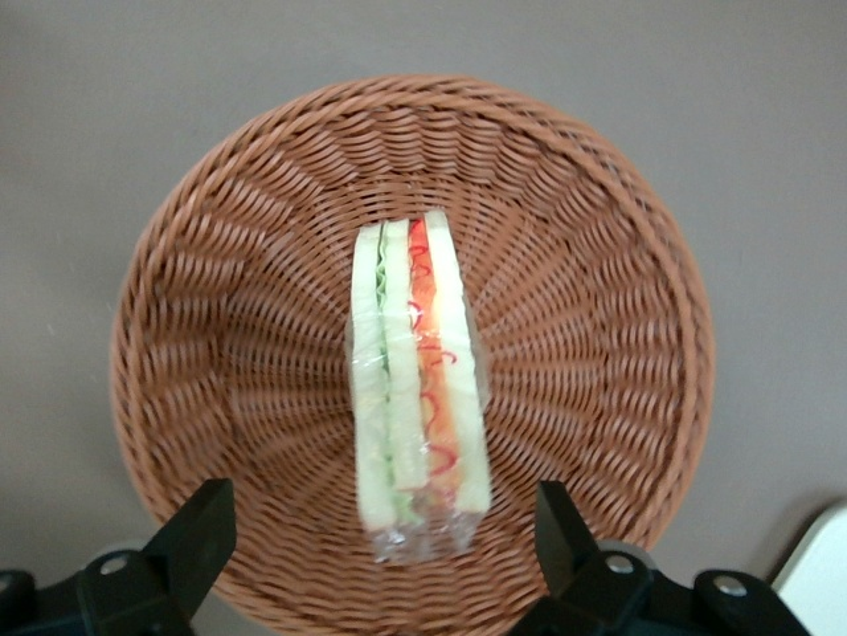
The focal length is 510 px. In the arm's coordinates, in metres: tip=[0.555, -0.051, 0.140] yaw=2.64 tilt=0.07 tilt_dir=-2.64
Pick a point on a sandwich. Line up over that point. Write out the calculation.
Sandwich: at (414, 379)
Where the gripper would land: (390, 466)
Error right in the image: about 0.008 m
Error up in the image: about 0.026 m
Image right, in the arm's axes = (cos(yaw), sin(yaw)) = (cos(2.64), sin(2.64)) = (-0.877, 0.481)
Image up, in the arm's axes = (-sin(yaw), cos(yaw)) = (-0.481, -0.877)
Move = error right * image right + error up * image up = 0.008 * (-0.877, 0.481) + 0.026 * (-0.481, -0.877) = (-0.020, -0.019) m
Goal = tip + move = (0.555, -0.051) + (-0.020, -0.019) = (0.535, -0.070) m
Distance to move = sqrt((-0.020)^2 + (-0.019)^2) = 0.028 m
Lined up before moving (within 0.02 m)? 0.028 >= 0.02, so no
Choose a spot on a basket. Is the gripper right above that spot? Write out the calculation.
Basket: at (250, 224)
Where the gripper would land: (390, 466)
Error right in the image: about -0.073 m
Error up in the image: about 0.094 m
Image right, in the arm's axes = (cos(yaw), sin(yaw)) = (cos(2.64), sin(2.64)) = (-0.877, 0.481)
Image up, in the arm's axes = (-sin(yaw), cos(yaw)) = (-0.481, -0.877)
Move = error right * image right + error up * image up = -0.073 * (-0.877, 0.481) + 0.094 * (-0.481, -0.877) = (0.019, -0.118) m
Goal = tip + move = (0.555, -0.051) + (0.019, -0.118) = (0.574, -0.169) m
Distance to move = sqrt(0.019^2 + (-0.118)^2) = 0.120 m
Lined up (within 0.02 m)? 0.120 >= 0.02, so no
